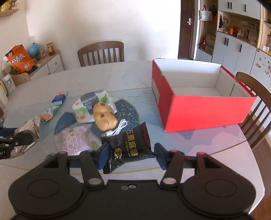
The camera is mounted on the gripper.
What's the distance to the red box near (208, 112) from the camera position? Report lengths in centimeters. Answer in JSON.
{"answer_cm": 24.9}
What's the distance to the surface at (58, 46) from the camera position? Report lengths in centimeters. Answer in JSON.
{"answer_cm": 100.3}
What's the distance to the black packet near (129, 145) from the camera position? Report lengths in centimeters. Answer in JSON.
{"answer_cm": 13.1}
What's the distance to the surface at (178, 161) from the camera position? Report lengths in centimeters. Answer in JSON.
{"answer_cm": 7.8}
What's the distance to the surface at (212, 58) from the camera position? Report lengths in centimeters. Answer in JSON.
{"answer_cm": 197.9}
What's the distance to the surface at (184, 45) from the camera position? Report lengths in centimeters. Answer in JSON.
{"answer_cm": 256.7}
